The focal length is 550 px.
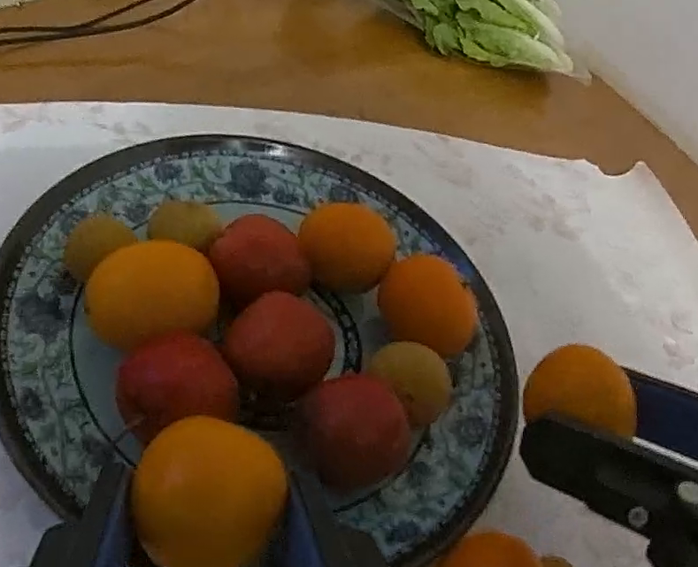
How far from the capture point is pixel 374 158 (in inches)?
11.08

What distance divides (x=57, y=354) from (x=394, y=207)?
0.465 feet

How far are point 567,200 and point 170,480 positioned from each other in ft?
0.990

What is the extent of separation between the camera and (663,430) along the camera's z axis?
14.1 centimetres

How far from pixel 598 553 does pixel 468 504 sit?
2.99 inches

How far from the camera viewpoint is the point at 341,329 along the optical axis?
7.42 inches

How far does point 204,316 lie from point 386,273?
0.063m

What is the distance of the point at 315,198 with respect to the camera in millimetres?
223

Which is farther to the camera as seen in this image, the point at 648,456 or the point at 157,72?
the point at 157,72

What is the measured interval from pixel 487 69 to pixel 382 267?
13.94 inches

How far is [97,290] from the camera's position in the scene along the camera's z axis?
0.134 m

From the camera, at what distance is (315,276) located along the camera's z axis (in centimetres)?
18.7

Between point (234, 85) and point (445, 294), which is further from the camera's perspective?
point (234, 85)

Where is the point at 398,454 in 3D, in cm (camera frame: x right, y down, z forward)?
(1.4, 4.4, 13.9)

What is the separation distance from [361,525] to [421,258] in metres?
0.085

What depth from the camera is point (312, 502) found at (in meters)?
0.102

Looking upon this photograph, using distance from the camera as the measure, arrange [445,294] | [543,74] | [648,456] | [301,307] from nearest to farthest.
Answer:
1. [648,456]
2. [301,307]
3. [445,294]
4. [543,74]

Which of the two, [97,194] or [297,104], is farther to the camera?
[297,104]

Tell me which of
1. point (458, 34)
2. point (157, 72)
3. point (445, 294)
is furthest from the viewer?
point (458, 34)

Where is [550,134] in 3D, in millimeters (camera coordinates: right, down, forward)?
(168, -120, 409)

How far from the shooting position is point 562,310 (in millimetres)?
249

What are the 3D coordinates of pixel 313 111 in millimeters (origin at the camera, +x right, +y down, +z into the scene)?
(-17, -99, 306)

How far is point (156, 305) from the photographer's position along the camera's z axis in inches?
5.30
